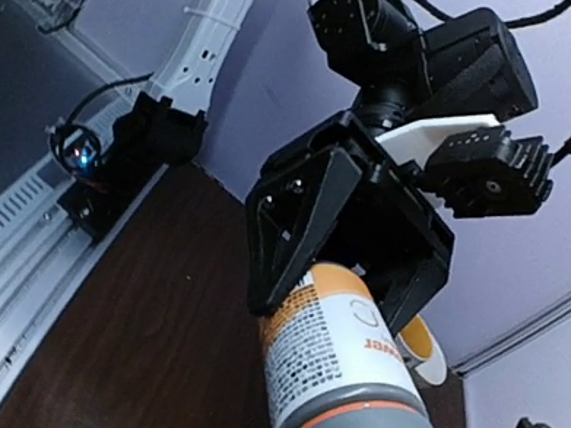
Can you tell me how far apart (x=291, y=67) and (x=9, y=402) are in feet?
1.83

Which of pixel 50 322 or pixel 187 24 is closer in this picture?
pixel 50 322

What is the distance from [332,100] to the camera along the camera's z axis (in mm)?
711

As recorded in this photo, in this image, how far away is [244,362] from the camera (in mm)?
584

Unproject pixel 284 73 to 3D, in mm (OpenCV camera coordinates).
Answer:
(-3, -203, 701)

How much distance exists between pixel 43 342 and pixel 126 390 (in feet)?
0.31

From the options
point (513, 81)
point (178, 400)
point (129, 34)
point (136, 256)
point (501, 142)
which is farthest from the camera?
point (129, 34)

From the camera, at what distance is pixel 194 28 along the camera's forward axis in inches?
19.44

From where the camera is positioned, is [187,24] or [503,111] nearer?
[503,111]

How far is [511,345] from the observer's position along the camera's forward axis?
914 mm

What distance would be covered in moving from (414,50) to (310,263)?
0.17 meters

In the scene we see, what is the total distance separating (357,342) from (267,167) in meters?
0.12

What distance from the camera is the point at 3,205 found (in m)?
0.47

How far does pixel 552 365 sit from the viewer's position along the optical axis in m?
0.81

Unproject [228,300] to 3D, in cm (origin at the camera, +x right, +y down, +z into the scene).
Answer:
(-7.3, 11.1, 62.9)

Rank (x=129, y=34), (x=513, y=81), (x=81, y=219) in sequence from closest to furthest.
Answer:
(x=513, y=81)
(x=81, y=219)
(x=129, y=34)

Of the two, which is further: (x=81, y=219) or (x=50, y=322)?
(x=81, y=219)

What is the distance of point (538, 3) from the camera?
591 millimetres

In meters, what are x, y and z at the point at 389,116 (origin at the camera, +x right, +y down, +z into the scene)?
(0.063, -0.059, 0.292)

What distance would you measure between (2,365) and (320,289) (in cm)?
33.8

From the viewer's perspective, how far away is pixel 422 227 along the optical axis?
243 millimetres

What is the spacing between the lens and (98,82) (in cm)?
69.5

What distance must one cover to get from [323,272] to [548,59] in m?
0.61
